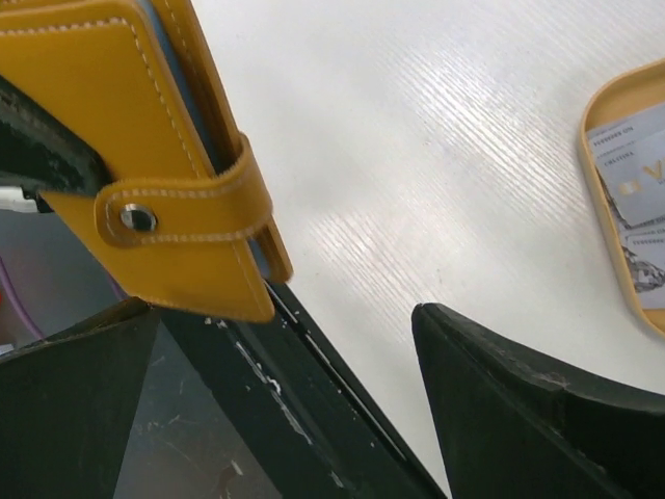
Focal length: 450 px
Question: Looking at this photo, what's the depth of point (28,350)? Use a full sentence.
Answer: The estimated depth of point (28,350) from the camera is 9 centimeters.

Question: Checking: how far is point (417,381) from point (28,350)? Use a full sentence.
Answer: The segment joining point (417,381) and point (28,350) has a length of 37 centimeters.

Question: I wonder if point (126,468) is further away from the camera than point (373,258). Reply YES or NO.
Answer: YES

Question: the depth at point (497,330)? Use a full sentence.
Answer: In camera coordinates, point (497,330) has a depth of 39 centimeters.

